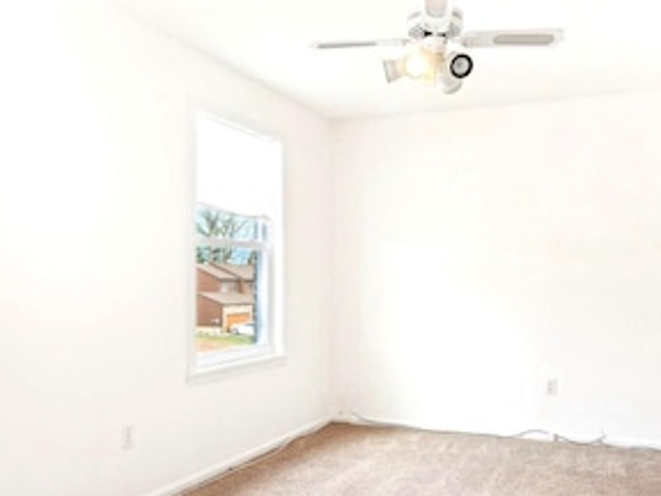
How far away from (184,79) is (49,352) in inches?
69.2

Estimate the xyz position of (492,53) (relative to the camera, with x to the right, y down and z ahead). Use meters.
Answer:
(0.94, -1.13, 4.42)

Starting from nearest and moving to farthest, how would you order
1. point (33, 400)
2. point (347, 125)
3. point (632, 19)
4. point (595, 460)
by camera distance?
point (33, 400) → point (632, 19) → point (595, 460) → point (347, 125)

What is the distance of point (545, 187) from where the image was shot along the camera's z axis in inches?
221

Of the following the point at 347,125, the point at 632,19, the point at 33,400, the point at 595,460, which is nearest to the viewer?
the point at 33,400

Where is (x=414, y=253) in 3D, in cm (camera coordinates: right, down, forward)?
(66, 4, 603)

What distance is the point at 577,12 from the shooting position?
12.2ft

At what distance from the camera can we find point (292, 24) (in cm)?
389

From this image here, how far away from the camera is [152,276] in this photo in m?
3.99

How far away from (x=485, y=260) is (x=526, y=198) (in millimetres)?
556

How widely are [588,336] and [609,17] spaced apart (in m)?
2.48

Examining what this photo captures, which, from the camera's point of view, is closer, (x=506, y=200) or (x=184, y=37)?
(x=184, y=37)

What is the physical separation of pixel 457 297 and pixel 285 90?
2039 mm

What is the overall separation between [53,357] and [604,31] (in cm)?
317

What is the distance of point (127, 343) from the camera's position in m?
3.80

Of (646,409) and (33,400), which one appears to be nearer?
(33,400)

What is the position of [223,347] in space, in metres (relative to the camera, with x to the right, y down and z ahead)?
(-0.68, 0.64, 4.90)

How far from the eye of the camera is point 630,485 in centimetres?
433

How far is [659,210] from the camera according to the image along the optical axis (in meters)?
5.27

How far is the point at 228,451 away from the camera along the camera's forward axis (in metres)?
4.67

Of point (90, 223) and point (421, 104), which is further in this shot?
point (421, 104)

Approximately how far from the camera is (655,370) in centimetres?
527

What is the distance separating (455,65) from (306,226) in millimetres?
2770
